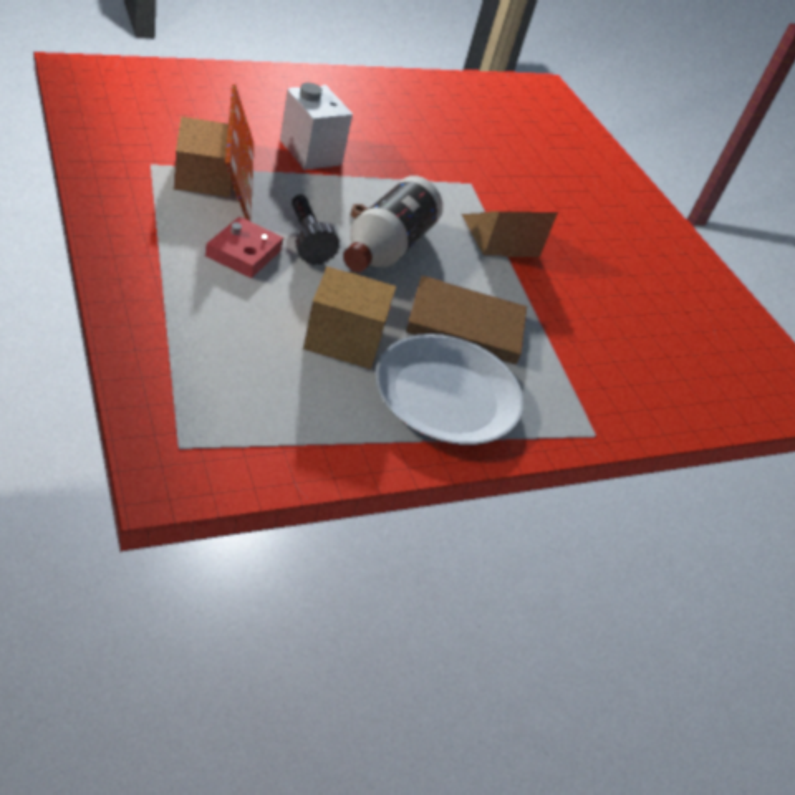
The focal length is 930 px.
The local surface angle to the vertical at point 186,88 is 90 deg.
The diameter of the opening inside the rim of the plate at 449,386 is 6 inches.
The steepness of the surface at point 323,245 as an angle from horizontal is 90 deg.
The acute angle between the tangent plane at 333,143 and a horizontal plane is 90 deg.
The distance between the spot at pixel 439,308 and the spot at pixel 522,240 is 7 inches.
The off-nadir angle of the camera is 47 deg.
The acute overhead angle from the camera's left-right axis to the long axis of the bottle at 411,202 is 62 deg.
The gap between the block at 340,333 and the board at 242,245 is 3 inches.
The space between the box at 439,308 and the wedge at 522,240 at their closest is 4 inches.
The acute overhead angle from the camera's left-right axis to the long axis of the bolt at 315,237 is 71 deg.
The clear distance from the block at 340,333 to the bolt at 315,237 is 3 inches.
